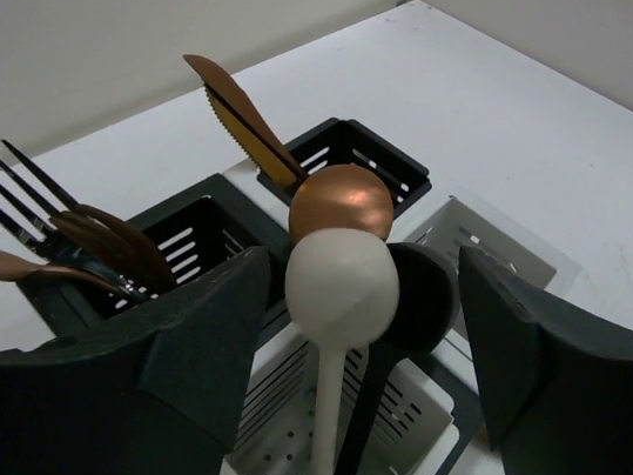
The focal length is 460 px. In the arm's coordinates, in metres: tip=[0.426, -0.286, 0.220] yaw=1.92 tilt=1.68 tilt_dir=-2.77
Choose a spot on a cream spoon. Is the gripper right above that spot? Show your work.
Cream spoon: pixel (341, 285)
Spot straight below the gripper: (345, 321)
Error right in the picture: about -0.003 m
Error up in the picture: about 0.010 m
Picture right, in the arm's axes = (cos(yaw), sin(yaw)) = (cos(1.92), sin(1.92)) = (-0.342, 0.940)
Picture up, in the arm's axes = (-sin(yaw), cos(yaw)) = (-0.940, -0.342)
Move = error right * picture right + error up * picture up = -0.003 * (-0.342, 0.940) + 0.010 * (-0.940, -0.342) = (-0.008, -0.006) m
Target = tip + move = (0.426, -0.286) + (-0.008, -0.006) = (0.418, -0.292) m
Distance to move = sqrt((-0.008)^2 + (-0.006)^2) = 0.010 m
Lined up (within 0.02 m)? 0.010 < 0.02, so yes
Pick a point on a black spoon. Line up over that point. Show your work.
Black spoon: pixel (421, 296)
Spot straight below the gripper: (345, 321)
Error right in the picture: about 0.033 m
Error up in the picture: about 0.017 m
Picture right, in the arm's axes = (cos(yaw), sin(yaw)) = (cos(1.92), sin(1.92)) = (-0.342, 0.940)
Picture up, in the arm's axes = (-sin(yaw), cos(yaw)) = (-0.940, -0.342)
Move = error right * picture right + error up * picture up = 0.033 * (-0.342, 0.940) + 0.017 * (-0.940, -0.342) = (-0.027, 0.025) m
Target = tip + move = (0.426, -0.286) + (-0.027, 0.025) = (0.399, -0.261) m
Distance to move = sqrt((-0.027)^2 + 0.025^2) = 0.037 m
Lined up to begin with (within 0.02 m)? 0.037 >= 0.02, so no
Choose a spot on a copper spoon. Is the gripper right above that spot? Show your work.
Copper spoon: pixel (341, 202)
Spot straight below the gripper: (345, 321)
Error right in the picture: about -0.005 m
Error up in the picture: about 0.058 m
Picture right, in the arm's axes = (cos(yaw), sin(yaw)) = (cos(1.92), sin(1.92)) = (-0.342, 0.940)
Picture up, in the arm's axes = (-sin(yaw), cos(yaw)) = (-0.940, -0.342)
Move = error right * picture right + error up * picture up = -0.005 * (-0.342, 0.940) + 0.058 * (-0.940, -0.342) = (-0.053, -0.025) m
Target = tip + move = (0.426, -0.286) + (-0.053, -0.025) = (0.373, -0.311) m
Distance to move = sqrt((-0.053)^2 + (-0.025)^2) = 0.059 m
Lined up (within 0.02 m)? 0.059 >= 0.02, so no
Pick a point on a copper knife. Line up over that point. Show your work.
Copper knife: pixel (238, 112)
Spot straight below the gripper: (345, 321)
Error right in the picture: about -0.064 m
Error up in the picture: about 0.119 m
Picture right, in the arm's axes = (cos(yaw), sin(yaw)) = (cos(1.92), sin(1.92)) = (-0.342, 0.940)
Picture up, in the arm's axes = (-sin(yaw), cos(yaw)) = (-0.940, -0.342)
Move = error right * picture right + error up * picture up = -0.064 * (-0.342, 0.940) + 0.119 * (-0.940, -0.342) = (-0.090, -0.101) m
Target = tip + move = (0.426, -0.286) + (-0.090, -0.101) = (0.336, -0.387) m
Distance to move = sqrt((-0.090)^2 + (-0.101)^2) = 0.135 m
Lined up to begin with (within 0.02 m)? 0.135 >= 0.02, so no
